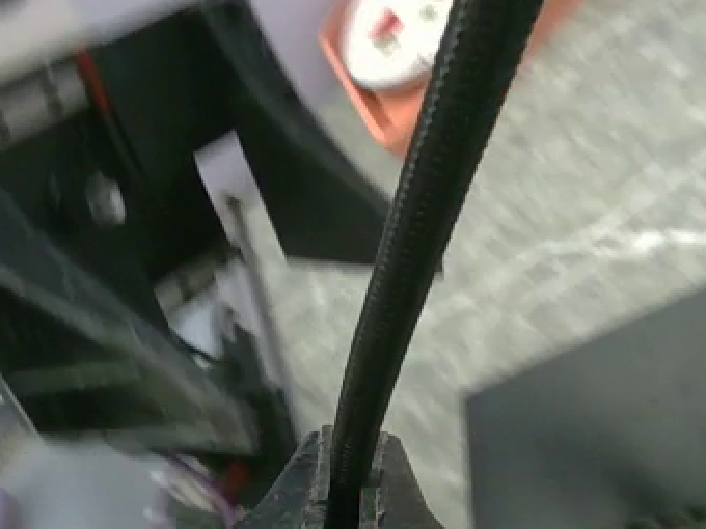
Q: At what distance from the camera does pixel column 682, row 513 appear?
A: 12.9 inches
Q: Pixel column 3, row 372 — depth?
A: 9.3 inches
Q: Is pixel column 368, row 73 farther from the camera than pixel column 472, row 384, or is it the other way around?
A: pixel column 368, row 73
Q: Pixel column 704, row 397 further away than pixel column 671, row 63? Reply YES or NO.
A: NO
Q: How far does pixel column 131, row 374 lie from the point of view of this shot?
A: 8.8 inches
